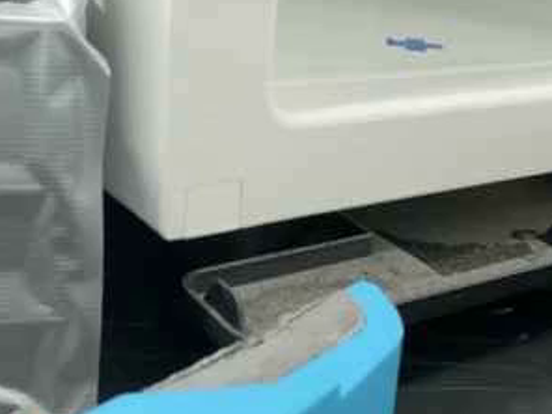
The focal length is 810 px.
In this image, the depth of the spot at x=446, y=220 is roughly 312 mm.
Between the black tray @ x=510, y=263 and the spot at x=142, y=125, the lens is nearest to the spot at x=142, y=125.
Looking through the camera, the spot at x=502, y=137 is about 302 mm away.
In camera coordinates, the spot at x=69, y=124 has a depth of 187 mm.
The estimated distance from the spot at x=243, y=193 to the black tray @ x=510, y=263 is 95 mm.
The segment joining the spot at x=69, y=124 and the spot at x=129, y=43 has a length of 51 mm.
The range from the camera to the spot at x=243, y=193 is 244 mm.
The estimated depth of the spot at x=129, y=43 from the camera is 229 mm.
